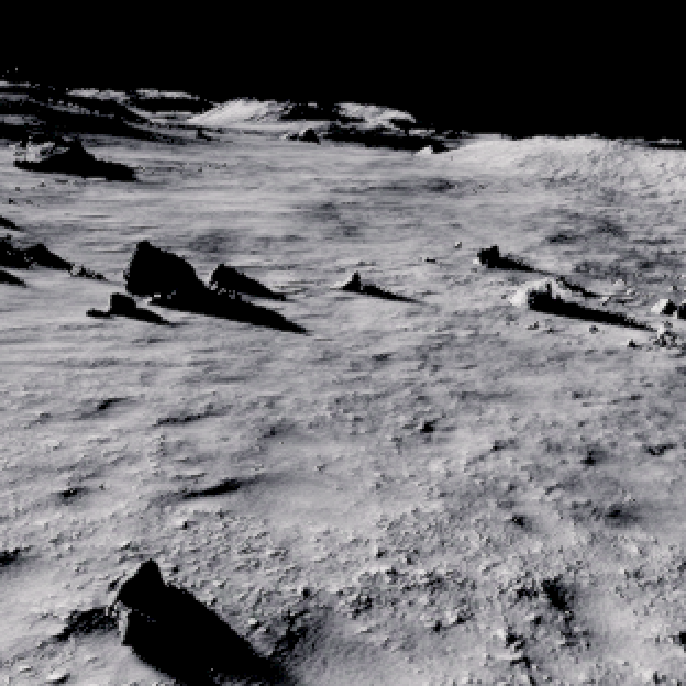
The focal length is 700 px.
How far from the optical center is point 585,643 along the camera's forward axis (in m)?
4.76

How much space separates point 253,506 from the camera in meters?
6.29

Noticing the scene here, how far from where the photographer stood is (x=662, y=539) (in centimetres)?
674

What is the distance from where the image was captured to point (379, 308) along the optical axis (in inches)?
727

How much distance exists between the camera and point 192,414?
8.70 metres

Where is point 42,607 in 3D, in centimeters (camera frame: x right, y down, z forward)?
(-185, 165, 438)

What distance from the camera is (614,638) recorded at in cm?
486

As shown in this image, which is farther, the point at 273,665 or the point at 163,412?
the point at 163,412

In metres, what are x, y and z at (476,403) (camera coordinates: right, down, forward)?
(2.06, 0.95, 10.76)

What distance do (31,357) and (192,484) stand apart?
535 cm

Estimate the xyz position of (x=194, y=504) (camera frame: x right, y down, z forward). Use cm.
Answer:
(-129, 143, 619)

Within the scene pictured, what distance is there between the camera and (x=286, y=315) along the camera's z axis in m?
16.8

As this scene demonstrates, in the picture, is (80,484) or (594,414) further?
(594,414)

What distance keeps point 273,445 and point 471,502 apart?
2.33 metres

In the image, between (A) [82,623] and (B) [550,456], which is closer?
(A) [82,623]

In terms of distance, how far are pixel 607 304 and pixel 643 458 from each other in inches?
538

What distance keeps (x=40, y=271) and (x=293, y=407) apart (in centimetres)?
1261

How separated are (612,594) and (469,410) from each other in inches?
196

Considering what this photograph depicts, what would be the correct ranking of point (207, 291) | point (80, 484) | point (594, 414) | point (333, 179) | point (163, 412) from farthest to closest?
point (333, 179) → point (207, 291) → point (594, 414) → point (163, 412) → point (80, 484)

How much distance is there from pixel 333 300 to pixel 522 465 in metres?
11.4

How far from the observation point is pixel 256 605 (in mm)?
4687

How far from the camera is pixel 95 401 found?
8.85 meters

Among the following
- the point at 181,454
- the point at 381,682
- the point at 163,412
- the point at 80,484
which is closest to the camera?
the point at 381,682
